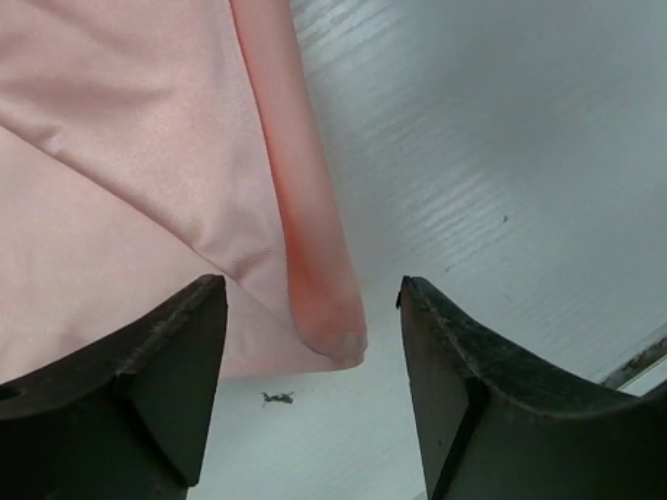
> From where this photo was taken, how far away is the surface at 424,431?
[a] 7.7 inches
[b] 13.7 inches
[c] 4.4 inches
[c]
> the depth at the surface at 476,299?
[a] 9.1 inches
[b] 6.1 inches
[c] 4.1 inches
[a]
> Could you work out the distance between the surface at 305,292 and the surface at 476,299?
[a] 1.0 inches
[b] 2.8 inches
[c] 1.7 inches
[b]
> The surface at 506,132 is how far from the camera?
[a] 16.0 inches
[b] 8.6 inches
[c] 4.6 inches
[b]
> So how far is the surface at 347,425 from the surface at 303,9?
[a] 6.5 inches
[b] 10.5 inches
[a]
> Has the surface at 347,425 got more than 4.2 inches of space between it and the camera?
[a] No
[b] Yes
[b]
